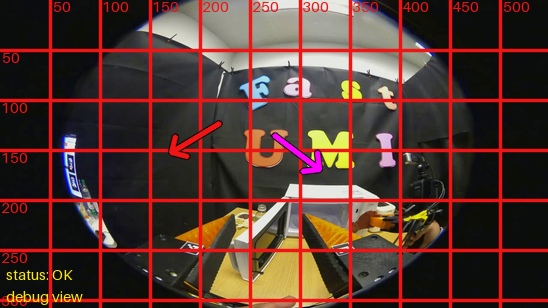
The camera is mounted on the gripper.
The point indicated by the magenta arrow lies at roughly 89.8 cm from the camera.
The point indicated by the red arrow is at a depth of 66.4 cm.
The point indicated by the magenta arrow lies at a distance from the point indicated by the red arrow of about 97.2 cm.
